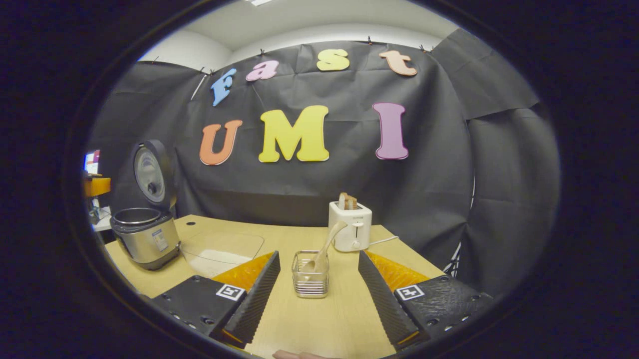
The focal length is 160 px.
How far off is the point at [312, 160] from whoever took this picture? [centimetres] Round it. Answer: 72 centimetres
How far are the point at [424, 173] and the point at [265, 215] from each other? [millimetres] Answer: 803 millimetres
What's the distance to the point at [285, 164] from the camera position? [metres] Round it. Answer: 0.75 metres
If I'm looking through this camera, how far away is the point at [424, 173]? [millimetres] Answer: 641 millimetres
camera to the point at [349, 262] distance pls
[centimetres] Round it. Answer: 44 centimetres
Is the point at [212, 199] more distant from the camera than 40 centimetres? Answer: Yes
